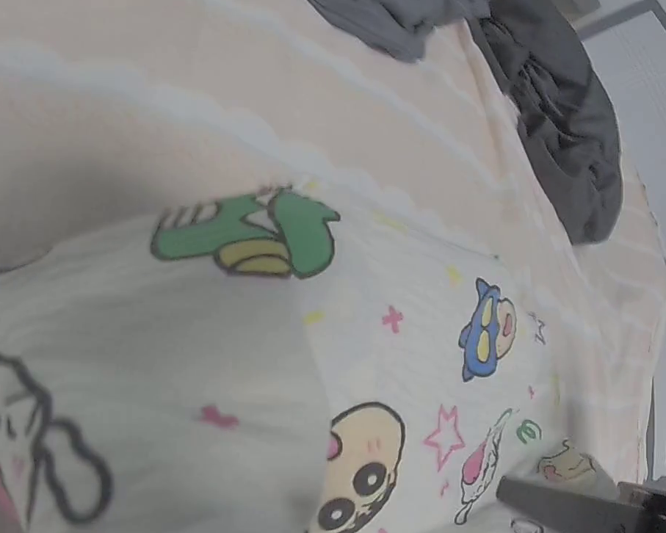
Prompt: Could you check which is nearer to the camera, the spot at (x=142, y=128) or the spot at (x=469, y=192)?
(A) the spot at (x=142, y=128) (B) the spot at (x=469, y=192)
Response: A

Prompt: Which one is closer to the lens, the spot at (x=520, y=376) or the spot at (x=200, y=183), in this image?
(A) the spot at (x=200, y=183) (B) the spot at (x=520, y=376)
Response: A

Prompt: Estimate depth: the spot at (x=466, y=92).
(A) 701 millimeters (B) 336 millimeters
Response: B

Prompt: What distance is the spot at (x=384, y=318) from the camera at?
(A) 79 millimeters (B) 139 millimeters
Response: B

